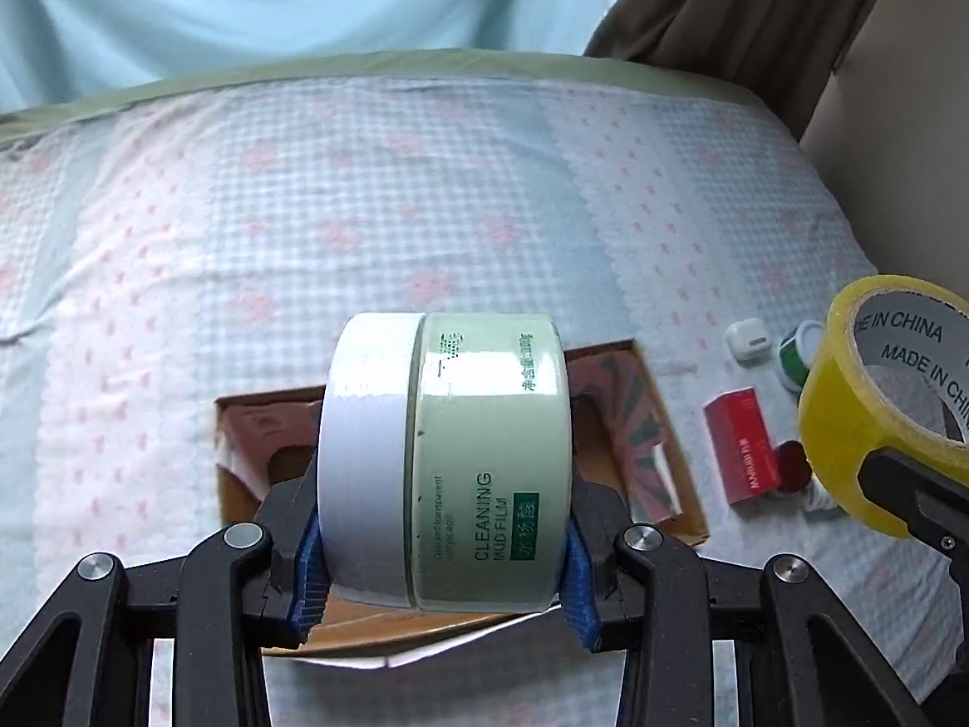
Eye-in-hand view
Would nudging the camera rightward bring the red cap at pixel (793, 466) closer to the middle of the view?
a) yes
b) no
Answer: a)
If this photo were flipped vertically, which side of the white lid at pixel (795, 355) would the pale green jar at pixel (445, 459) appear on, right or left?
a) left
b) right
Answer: a)
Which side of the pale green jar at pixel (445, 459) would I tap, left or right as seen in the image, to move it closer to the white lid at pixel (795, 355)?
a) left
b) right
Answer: a)
